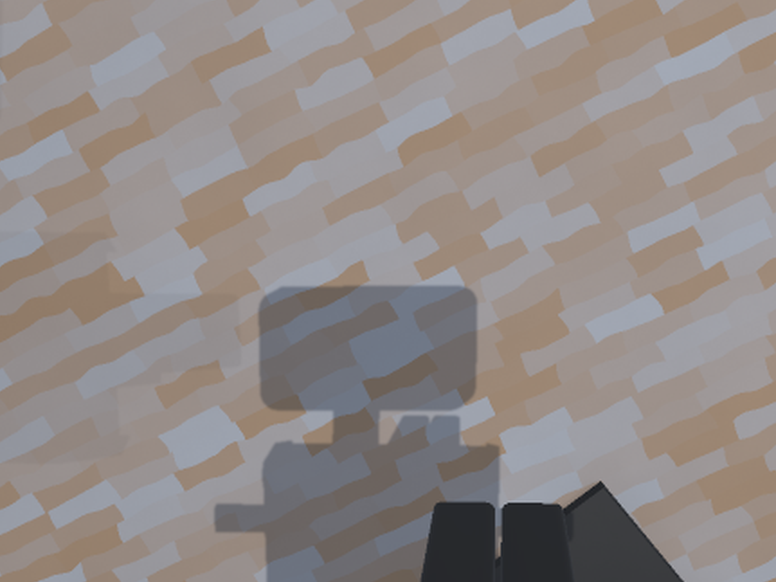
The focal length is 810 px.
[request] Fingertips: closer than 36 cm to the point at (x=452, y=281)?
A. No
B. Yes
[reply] B.
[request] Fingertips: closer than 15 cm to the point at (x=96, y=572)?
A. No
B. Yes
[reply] A.
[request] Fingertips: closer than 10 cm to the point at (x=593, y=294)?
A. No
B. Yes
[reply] A.
